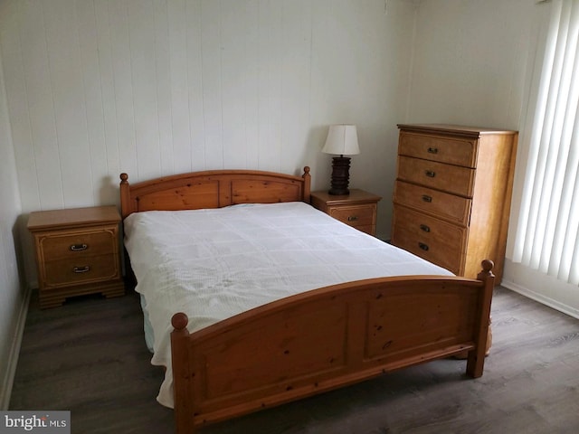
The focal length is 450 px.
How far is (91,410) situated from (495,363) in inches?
82.8

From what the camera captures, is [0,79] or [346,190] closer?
[0,79]

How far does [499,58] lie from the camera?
3.43m

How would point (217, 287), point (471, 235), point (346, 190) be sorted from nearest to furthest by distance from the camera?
point (217, 287) → point (471, 235) → point (346, 190)

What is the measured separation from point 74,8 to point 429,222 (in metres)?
3.01

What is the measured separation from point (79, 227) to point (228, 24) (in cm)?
189

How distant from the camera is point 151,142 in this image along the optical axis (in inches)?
138

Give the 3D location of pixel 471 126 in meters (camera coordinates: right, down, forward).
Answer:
(1.48, -0.74, 3.69)

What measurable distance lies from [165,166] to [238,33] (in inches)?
47.1

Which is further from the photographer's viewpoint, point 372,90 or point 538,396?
point 372,90

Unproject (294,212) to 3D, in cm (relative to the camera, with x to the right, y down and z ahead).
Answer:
(4, -4, 356)

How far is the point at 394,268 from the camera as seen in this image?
2.37m

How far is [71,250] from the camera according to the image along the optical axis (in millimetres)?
3064

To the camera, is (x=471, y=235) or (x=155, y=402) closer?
(x=155, y=402)

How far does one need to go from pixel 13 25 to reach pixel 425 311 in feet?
10.1

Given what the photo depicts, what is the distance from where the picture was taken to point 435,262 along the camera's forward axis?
11.8 ft

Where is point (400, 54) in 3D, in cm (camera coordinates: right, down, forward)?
(103, -151, 423)

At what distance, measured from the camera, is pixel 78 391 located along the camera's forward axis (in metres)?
2.22

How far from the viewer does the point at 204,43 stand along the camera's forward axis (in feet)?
11.5

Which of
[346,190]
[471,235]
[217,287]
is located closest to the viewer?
[217,287]

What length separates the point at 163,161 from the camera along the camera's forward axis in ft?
11.7

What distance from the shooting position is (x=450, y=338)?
229cm

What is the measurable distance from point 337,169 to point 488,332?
79.5 inches
